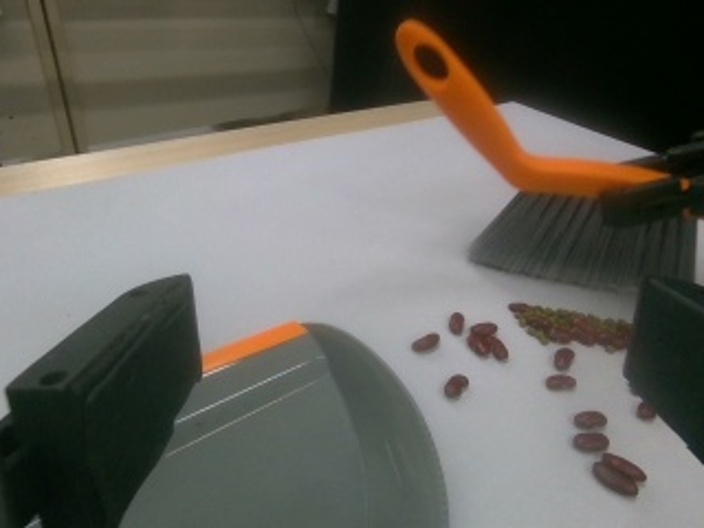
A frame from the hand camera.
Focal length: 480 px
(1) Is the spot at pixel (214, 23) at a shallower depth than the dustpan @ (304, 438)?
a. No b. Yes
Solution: a
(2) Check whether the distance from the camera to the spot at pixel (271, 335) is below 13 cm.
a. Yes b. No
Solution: b
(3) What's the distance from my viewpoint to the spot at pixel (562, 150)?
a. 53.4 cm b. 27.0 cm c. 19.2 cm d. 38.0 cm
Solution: a
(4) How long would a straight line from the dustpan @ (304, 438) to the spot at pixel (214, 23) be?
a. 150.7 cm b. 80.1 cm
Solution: a
